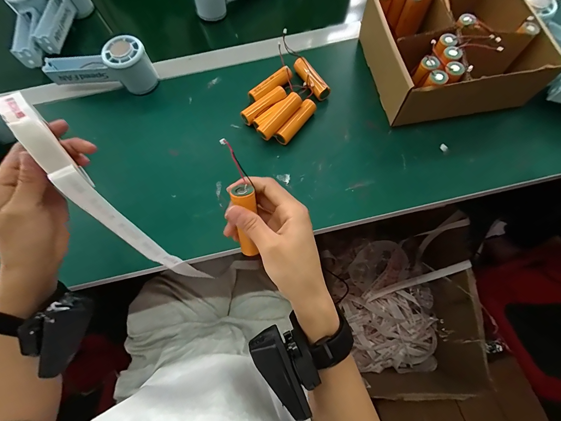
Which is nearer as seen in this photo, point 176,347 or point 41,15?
point 176,347

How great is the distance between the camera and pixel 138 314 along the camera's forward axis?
46.8 cm

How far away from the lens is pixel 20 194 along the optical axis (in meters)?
0.225

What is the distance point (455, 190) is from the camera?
35.0cm

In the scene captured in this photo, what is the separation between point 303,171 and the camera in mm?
369

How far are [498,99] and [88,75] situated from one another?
22.88 inches

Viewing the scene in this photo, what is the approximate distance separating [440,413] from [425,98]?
0.855 meters

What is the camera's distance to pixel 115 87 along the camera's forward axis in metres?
0.434

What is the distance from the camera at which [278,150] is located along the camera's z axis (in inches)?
15.12

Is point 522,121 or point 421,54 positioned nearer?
point 421,54

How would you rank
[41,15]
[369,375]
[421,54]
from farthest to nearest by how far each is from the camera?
[369,375], [41,15], [421,54]

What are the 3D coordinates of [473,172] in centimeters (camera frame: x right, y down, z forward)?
(25.3, -5.0, 35.6)

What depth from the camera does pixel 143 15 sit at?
89.1cm

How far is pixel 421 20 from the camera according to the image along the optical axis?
0.406 meters

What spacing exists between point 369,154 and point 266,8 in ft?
1.284

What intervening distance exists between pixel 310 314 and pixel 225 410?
0.105 meters

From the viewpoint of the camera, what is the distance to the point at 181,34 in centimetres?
103.8

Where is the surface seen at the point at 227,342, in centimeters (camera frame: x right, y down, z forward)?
(-7.9, 19.8, 40.8)

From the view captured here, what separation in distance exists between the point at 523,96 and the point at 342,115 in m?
0.240

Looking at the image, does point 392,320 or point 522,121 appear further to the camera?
point 392,320

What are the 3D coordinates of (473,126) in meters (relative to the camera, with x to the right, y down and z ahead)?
(0.271, -0.118, 0.381)

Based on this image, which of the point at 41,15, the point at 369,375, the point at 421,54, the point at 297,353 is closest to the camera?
the point at 297,353

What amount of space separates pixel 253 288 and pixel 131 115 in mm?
362
